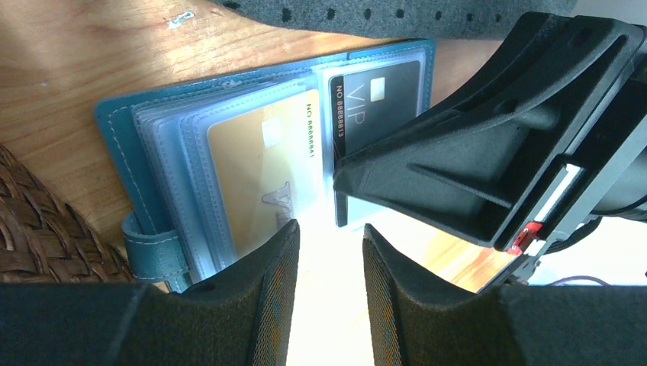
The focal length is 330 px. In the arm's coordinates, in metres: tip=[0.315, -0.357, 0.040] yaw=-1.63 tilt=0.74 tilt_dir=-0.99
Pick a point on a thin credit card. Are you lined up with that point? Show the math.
Thin credit card: at (263, 142)
Spot straight below the gripper: (305, 209)
Offset right in the image ≈ -0.021 m
Offset up in the image ≈ 0.039 m
Image right, in the arm's axes = (cos(yaw), sin(yaw)) = (cos(-1.63), sin(-1.63)) = (-0.059, -0.998)
Image up, in the arm's axes = (-sin(yaw), cos(yaw)) = (0.998, -0.059)
Move = offset right · image right + offset up · image up = -0.021 · (-0.059, -0.998) + 0.039 · (0.998, -0.059) = (0.040, 0.019) m
New position = tip + move = (0.315, -0.357) + (0.040, 0.019) = (0.355, -0.338) m
Distance to move = √(0.040² + 0.019²) = 0.044 m
Lined up (within 0.02 m)? 0.044 ≥ 0.02, so no
